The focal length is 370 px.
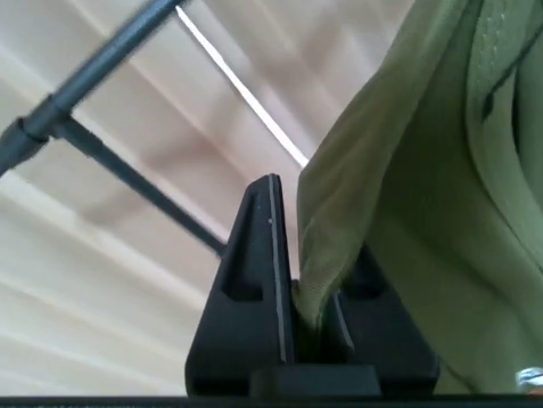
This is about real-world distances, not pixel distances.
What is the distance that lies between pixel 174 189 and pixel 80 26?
0.28m

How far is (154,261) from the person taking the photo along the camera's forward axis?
0.75 m

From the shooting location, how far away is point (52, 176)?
0.59 metres

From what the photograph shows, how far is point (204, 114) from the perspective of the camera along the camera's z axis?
57.7 cm

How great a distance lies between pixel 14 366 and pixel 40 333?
126 millimetres

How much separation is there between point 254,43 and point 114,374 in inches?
34.30

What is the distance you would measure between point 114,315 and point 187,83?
551 mm

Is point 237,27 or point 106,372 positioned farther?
point 106,372

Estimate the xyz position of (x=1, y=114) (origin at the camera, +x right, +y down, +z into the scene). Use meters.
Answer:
(-0.392, -0.130, 0.524)

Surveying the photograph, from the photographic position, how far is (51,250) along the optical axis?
2.205 feet

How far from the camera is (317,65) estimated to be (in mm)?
584

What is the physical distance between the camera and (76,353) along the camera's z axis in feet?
2.80

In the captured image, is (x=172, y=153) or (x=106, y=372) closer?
(x=172, y=153)

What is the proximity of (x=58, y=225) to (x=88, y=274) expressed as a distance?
0.13 metres

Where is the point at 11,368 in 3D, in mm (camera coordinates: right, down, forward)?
(-590, 374, 819)

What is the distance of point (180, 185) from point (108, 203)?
127 mm

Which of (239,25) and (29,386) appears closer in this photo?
(239,25)

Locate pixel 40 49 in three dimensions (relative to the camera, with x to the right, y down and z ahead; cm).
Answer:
(-31.1, -20.8, 48.7)

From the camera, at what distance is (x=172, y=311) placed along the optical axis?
85.6cm

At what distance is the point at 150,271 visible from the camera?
76.4 centimetres

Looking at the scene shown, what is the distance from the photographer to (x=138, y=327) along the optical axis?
86.0cm
